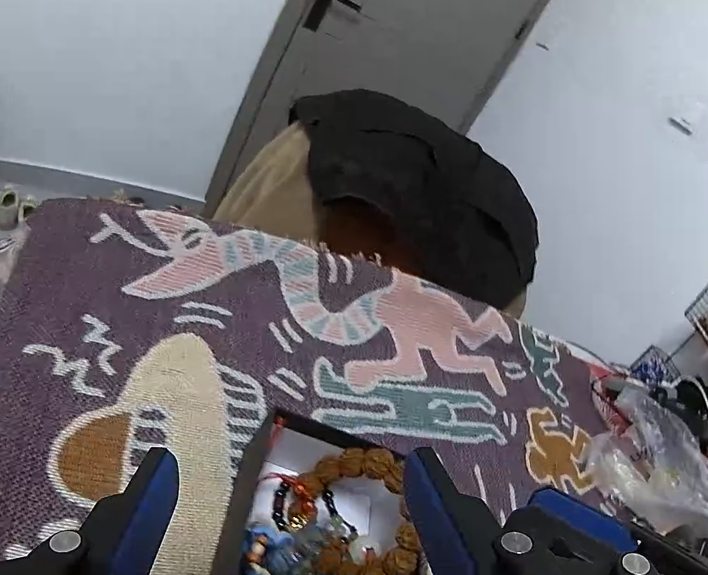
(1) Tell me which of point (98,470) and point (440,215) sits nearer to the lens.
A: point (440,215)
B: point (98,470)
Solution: B: point (98,470)
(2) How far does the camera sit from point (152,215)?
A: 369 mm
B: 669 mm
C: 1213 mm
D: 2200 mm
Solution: A: 369 mm
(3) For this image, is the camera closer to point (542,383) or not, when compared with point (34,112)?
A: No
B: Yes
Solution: B: Yes
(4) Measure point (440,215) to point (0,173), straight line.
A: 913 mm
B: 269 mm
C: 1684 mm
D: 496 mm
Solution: C: 1684 mm
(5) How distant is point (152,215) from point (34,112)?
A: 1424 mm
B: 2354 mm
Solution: A: 1424 mm
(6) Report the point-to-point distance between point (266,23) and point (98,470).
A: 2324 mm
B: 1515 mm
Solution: B: 1515 mm
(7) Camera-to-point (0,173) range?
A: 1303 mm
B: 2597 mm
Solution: A: 1303 mm
